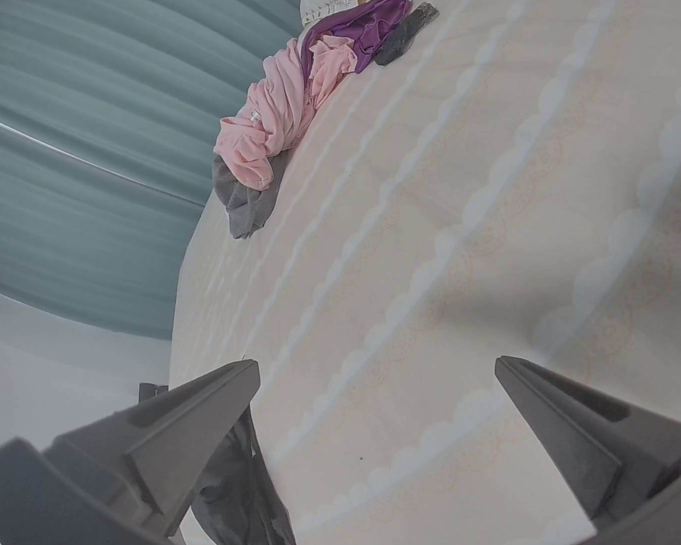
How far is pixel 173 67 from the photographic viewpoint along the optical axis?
3.244 feet

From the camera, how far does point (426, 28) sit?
20.2 cm

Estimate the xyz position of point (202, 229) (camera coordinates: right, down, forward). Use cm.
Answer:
(-63.0, -18.1, 111.1)

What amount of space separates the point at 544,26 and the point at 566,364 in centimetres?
22.2

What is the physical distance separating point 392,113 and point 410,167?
0.079 m

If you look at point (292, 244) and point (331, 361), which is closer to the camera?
point (331, 361)

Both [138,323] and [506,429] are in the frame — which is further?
[138,323]

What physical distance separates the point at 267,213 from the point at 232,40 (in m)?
1.324

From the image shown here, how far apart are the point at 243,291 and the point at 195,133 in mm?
1379

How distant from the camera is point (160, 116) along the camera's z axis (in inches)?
45.06

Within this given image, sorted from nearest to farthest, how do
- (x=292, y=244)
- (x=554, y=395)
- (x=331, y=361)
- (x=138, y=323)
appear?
(x=554, y=395)
(x=331, y=361)
(x=292, y=244)
(x=138, y=323)

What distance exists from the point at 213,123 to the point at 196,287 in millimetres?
1036

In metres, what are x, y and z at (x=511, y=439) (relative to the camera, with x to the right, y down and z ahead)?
(0.077, 0.082, 0.098)

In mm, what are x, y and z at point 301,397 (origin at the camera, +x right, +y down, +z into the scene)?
(-37, 117, 235)

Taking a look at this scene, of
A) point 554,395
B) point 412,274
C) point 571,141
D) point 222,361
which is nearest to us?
point 554,395

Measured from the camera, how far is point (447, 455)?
4.75 inches

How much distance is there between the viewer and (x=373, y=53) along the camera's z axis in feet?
0.871

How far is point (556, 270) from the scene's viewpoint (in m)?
0.097

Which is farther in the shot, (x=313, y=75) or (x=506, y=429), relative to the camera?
(x=313, y=75)

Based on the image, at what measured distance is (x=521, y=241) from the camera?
4.43 inches

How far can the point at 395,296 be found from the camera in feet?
0.566

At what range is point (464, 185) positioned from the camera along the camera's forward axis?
5.69 inches

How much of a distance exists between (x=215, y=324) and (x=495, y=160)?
0.553 m
